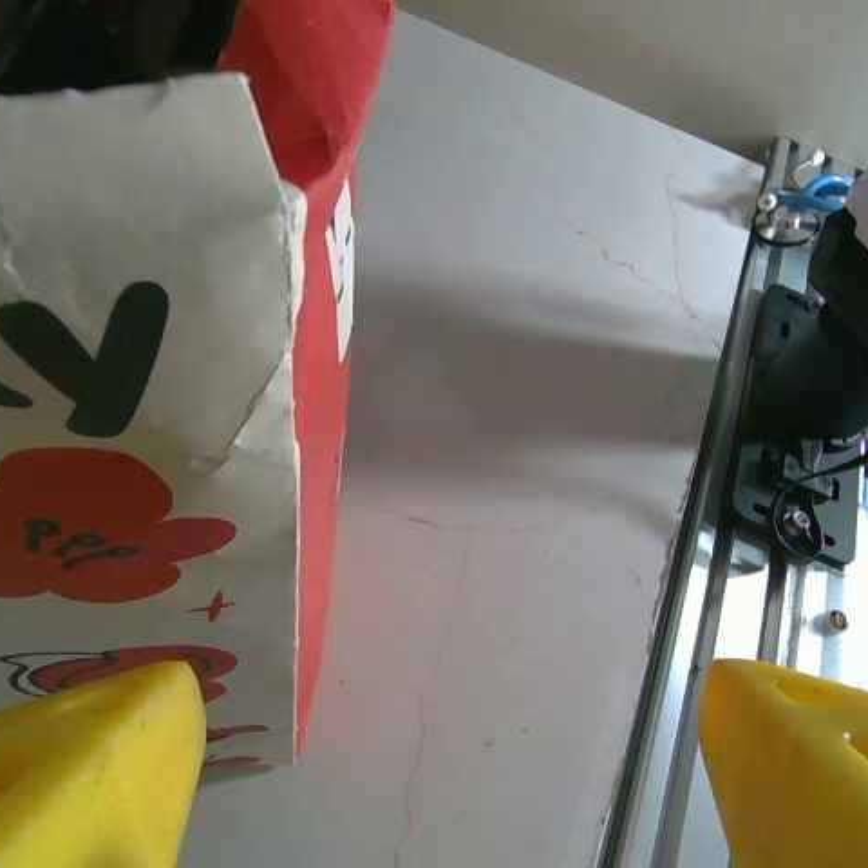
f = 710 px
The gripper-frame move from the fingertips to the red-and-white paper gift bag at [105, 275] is 3.4 cm to the left, 5.6 cm up and 0.1 cm back.
